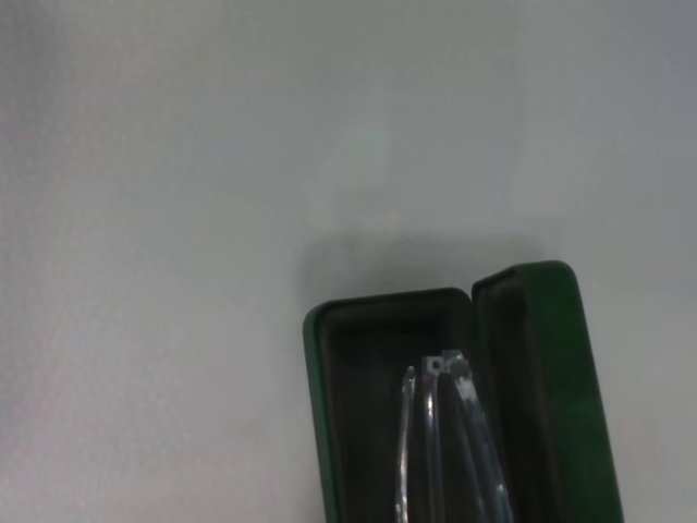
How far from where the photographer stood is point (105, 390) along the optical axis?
0.22m

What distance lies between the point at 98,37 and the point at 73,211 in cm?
6.4

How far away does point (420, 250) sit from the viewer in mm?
270

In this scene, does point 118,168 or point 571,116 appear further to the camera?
point 571,116

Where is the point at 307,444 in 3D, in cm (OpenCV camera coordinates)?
(-1.8, 6.6, 24.3)

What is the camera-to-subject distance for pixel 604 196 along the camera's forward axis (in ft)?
1.00

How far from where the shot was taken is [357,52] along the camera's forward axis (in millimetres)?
272

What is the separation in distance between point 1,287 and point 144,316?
0.148ft

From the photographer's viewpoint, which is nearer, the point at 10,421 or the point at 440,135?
the point at 10,421

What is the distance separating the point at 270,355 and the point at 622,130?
0.653 ft

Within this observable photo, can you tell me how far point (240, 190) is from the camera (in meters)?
0.25

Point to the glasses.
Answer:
[432, 437]

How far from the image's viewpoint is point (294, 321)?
0.25 meters

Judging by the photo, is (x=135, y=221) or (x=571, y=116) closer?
(x=135, y=221)

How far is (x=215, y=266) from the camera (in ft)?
0.79

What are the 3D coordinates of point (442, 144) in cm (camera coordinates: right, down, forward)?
(3.7, -5.0, 28.0)

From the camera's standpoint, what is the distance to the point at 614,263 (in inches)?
11.87

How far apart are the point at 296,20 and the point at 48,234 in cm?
12.5
